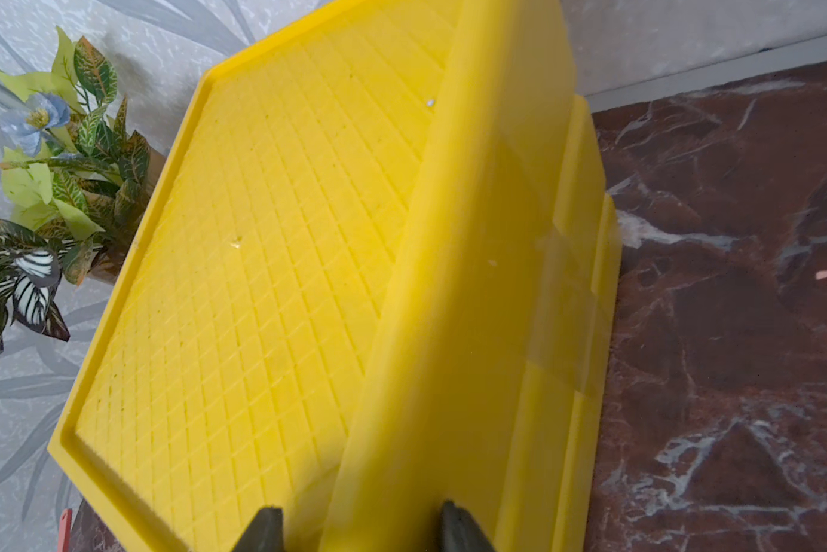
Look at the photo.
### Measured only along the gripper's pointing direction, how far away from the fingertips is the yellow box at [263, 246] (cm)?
8.2 centimeters

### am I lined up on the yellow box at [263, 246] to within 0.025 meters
No

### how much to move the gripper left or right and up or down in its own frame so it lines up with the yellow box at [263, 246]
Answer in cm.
Left by 3.7 centimeters, up by 3.5 centimeters

